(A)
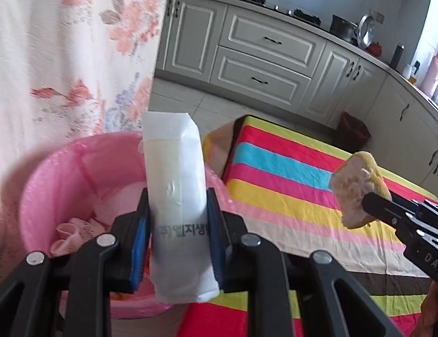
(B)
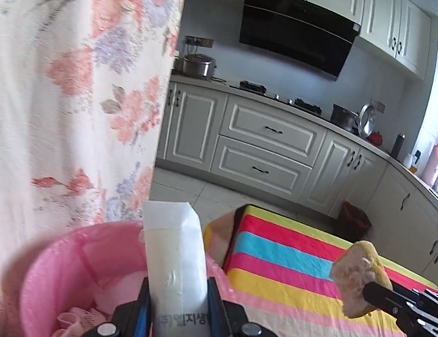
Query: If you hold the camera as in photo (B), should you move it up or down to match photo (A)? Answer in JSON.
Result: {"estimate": "down"}
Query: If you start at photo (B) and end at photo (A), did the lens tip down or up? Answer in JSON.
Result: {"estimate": "down"}
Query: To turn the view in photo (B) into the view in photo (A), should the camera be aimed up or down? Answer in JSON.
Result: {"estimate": "down"}
